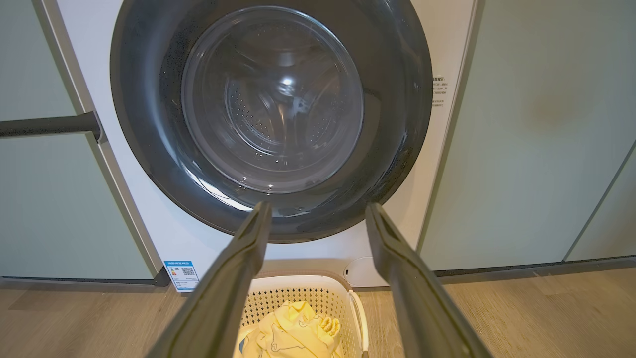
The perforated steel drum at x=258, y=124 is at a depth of 0.423m.
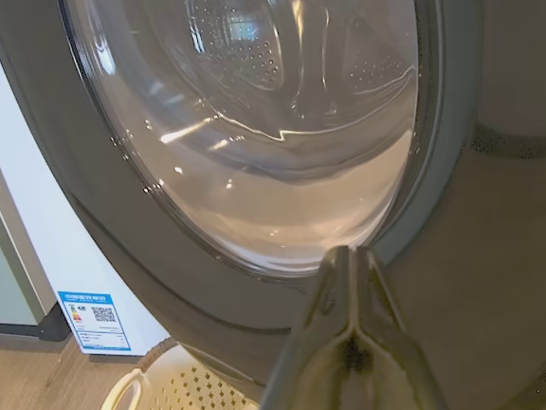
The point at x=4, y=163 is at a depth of 0.512m.
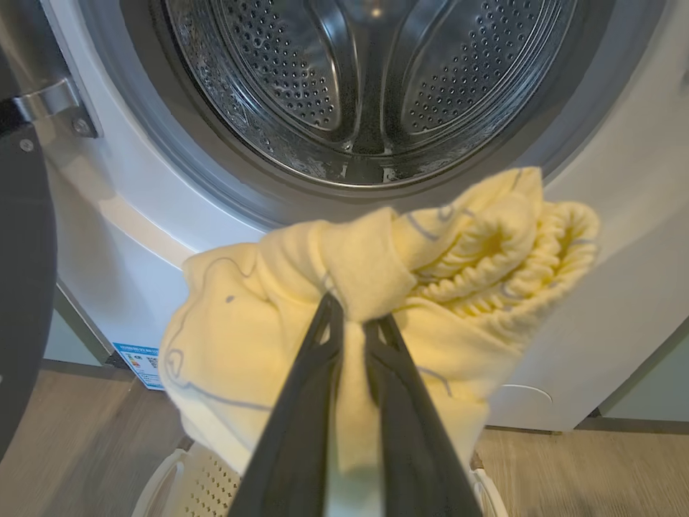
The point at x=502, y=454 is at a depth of 0.466m.
